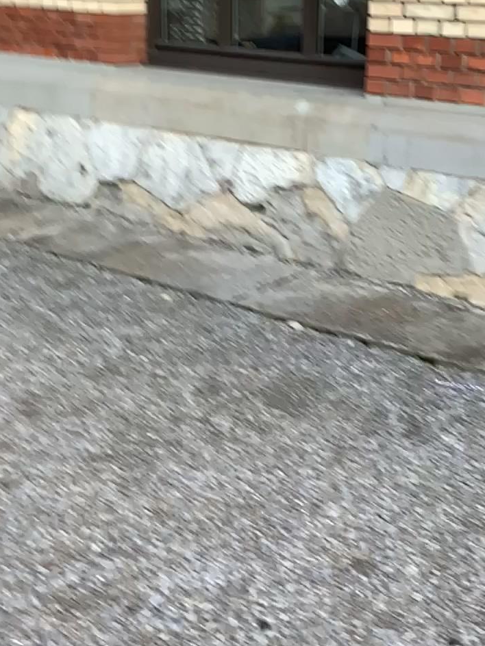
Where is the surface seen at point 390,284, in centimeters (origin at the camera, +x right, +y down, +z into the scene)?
(67, -17, 491)

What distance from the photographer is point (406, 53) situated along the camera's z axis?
4853 millimetres

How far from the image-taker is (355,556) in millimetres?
2882

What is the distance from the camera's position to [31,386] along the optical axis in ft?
12.8

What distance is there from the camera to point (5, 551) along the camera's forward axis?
2906 mm

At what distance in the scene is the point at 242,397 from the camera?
3.87 m

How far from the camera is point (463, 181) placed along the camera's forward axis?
4.72 metres

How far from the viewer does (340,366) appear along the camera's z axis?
413 cm

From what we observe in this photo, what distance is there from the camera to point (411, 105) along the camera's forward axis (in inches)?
192

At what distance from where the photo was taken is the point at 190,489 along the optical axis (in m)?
3.23
